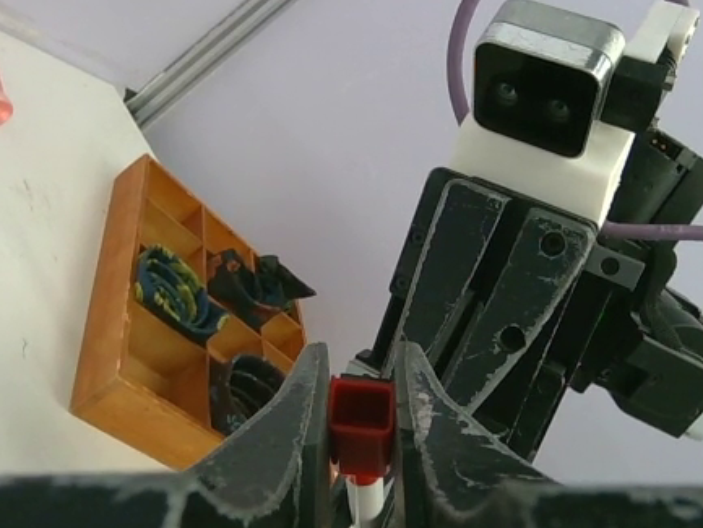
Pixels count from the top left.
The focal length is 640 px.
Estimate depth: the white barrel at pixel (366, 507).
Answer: 15.9 centimetres
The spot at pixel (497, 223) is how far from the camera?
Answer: 20.3 centimetres
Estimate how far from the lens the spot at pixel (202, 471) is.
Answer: 7.9 centimetres
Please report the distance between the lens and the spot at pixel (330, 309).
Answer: 84.0 centimetres
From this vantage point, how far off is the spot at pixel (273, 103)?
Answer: 88.3 centimetres
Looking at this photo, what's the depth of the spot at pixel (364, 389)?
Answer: 12.4 centimetres
